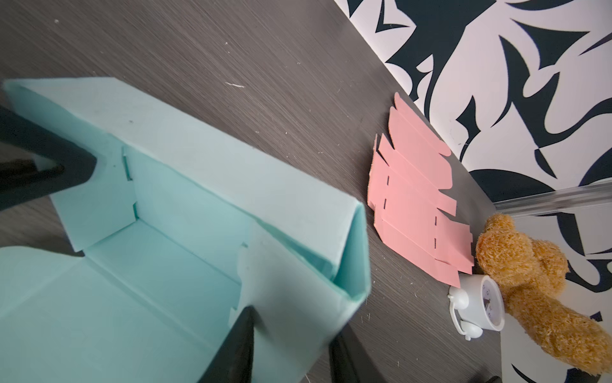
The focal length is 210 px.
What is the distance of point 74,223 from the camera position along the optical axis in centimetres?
13.7

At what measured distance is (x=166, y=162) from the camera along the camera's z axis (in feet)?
0.274

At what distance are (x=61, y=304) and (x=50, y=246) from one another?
45 mm

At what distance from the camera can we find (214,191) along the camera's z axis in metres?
0.079

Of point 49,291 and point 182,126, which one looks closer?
point 182,126

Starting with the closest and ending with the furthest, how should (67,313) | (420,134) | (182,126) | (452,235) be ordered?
(182,126)
(67,313)
(452,235)
(420,134)

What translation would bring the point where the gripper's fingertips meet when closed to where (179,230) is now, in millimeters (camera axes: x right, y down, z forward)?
(-86, -23, 71)

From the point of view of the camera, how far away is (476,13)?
1.304 feet

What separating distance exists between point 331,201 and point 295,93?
0.269 metres

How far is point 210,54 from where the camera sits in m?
0.261

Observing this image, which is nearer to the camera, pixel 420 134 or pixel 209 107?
pixel 209 107

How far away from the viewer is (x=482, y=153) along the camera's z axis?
22.09 inches

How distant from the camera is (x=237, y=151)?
0.097 m

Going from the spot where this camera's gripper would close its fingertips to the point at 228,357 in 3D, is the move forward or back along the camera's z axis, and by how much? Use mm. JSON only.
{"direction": "back", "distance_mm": 29}

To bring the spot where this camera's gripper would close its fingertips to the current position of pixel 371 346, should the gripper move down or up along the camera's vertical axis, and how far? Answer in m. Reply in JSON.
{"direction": "down", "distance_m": 0.134}

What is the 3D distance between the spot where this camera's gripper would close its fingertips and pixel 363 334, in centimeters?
23.4

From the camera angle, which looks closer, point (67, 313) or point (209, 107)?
point (67, 313)

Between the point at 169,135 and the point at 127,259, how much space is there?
4.65 inches

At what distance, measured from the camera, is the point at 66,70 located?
18.6 centimetres

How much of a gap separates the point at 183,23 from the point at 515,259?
55.4 cm

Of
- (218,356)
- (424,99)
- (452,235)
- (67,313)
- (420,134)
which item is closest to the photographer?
(218,356)

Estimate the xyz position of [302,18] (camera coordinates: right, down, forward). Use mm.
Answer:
(18, -283, 369)

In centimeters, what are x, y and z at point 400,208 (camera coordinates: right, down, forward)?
(18.9, 2.5, 37.3)

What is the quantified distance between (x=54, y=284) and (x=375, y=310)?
0.326 m

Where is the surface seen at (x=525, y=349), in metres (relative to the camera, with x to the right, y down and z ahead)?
(0.493, 0.305, 0.450)

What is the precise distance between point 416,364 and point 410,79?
537 millimetres

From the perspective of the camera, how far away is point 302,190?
0.088 m
